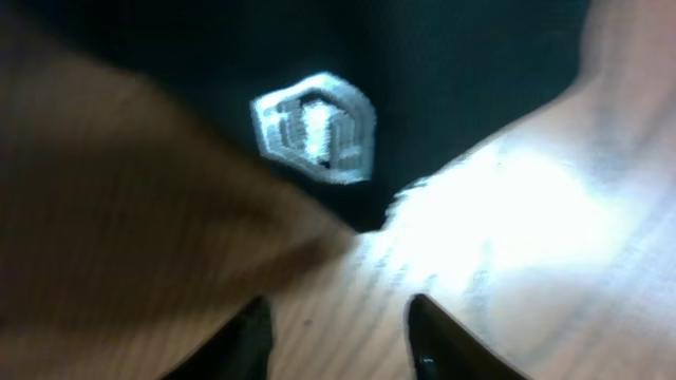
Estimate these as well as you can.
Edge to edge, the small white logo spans 3.8 cm.
